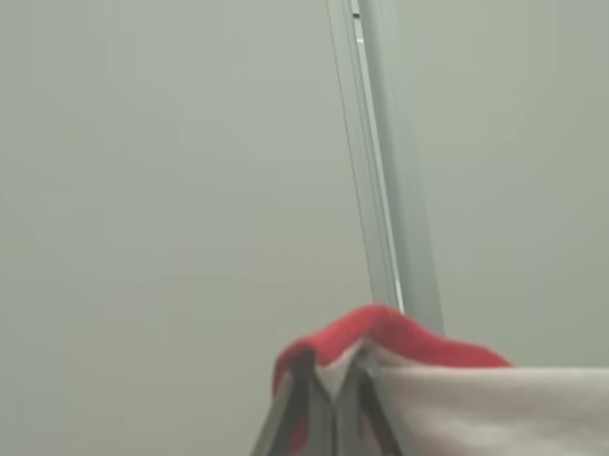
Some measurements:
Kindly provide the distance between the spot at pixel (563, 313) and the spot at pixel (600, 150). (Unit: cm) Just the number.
19.9
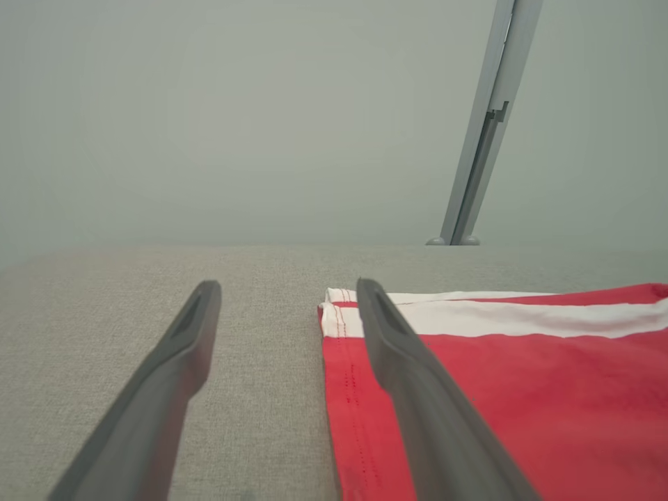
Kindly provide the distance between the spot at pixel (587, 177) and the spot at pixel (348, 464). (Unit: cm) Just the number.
79.3
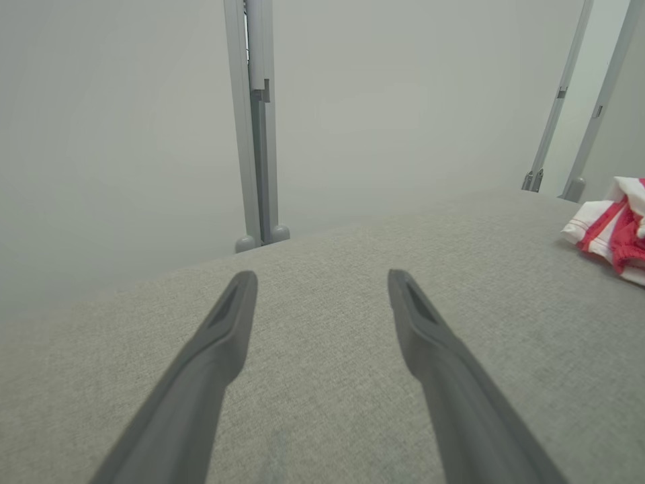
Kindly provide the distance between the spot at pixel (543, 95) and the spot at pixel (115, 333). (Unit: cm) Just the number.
122.0
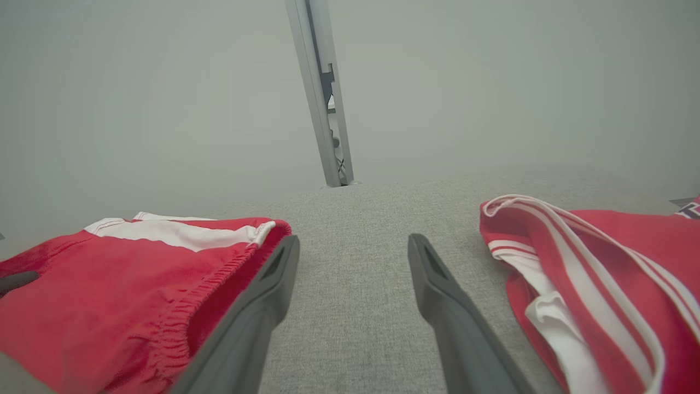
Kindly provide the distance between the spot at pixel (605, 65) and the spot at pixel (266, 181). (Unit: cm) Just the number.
77.9
